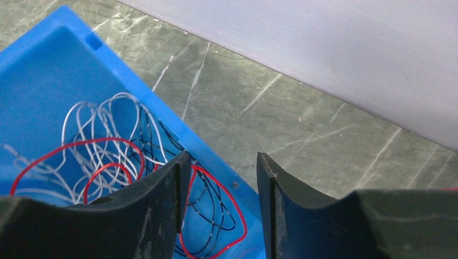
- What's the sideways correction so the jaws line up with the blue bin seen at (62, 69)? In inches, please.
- left: 4.7 in
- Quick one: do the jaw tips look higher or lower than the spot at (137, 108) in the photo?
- lower
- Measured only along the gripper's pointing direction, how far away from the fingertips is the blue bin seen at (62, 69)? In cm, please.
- roughly 5.9 cm
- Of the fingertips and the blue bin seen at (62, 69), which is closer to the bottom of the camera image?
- the fingertips
